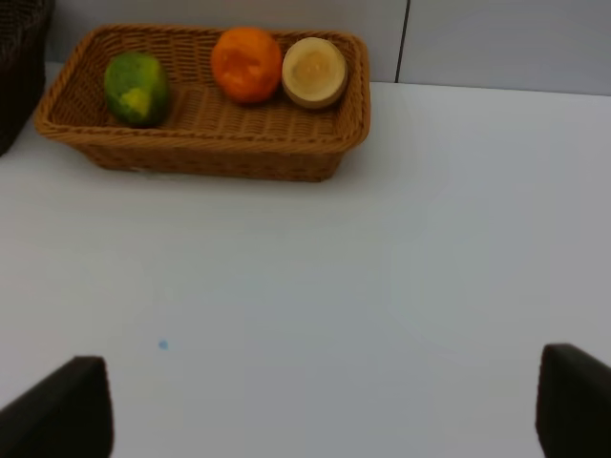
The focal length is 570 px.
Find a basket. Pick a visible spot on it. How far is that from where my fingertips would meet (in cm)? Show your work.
Where the fingertips would meet: pixel (327, 381), depth ≈ 12.0 cm
Basket: pixel (205, 148), depth ≈ 48.6 cm
Ahead = object depth - fingertip depth = 48.6 - 12.0 = 36.6 cm
Right of the fingertips ≈ -8.9 cm
Down from the fingertips ≈ -10.3 cm
Distance = √(ahead² + right² + down²) = √(36.6² + (-8.9)² + (-10.3)²) = 39.0 cm
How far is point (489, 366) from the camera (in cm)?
41.2
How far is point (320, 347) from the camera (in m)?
0.422
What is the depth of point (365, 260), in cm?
47.7
